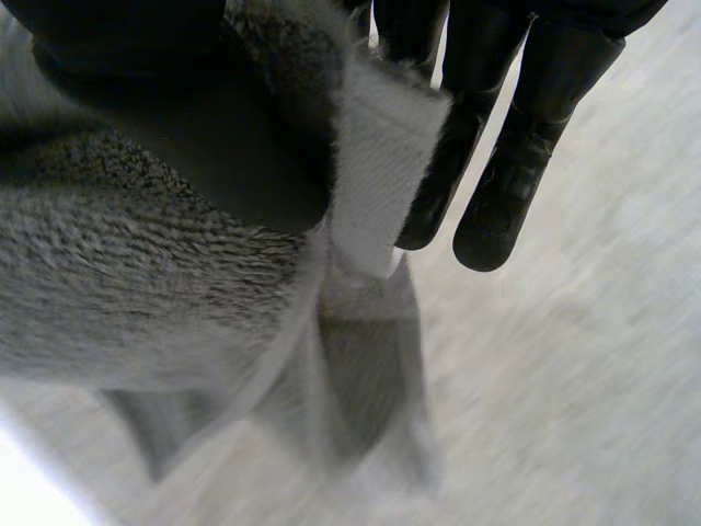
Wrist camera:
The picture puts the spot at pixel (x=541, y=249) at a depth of 59.7 centimetres.
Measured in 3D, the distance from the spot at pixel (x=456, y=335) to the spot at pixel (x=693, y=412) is 27.5 centimetres.
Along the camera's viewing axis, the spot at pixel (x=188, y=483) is 56.5 centimetres out.
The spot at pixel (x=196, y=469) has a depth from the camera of 57.0 centimetres.
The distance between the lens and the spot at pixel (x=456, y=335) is 57.5 centimetres.
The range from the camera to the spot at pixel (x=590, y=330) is 54.4 centimetres.
